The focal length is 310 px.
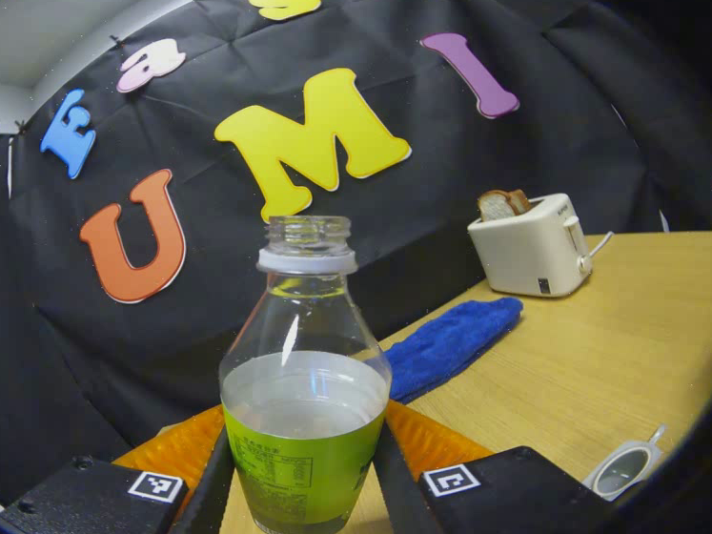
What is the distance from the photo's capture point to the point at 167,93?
0.515 metres

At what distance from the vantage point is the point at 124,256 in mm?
506

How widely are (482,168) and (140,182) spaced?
74.3cm

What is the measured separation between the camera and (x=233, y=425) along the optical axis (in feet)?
0.285

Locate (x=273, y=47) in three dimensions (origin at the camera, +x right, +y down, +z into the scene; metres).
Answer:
(-0.161, -0.602, 0.530)

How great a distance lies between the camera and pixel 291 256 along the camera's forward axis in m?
0.095

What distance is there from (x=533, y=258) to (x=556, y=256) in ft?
0.143

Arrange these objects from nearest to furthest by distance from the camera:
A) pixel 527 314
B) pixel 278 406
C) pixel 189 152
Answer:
1. pixel 278 406
2. pixel 527 314
3. pixel 189 152

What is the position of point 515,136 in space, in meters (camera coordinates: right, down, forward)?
(0.381, -0.332, 0.574)

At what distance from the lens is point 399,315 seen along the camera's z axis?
574 mm

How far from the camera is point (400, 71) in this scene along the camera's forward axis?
1.811ft

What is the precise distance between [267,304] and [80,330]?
720mm

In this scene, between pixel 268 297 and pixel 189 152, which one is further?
pixel 189 152

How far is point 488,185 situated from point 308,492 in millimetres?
660

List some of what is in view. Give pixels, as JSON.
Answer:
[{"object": "teapot", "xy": [622, 469]}, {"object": "clear water bottle", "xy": [303, 383]}]

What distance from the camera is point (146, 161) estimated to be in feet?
1.718

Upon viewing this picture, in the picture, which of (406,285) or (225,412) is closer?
(225,412)

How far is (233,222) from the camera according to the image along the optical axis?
0.529 metres
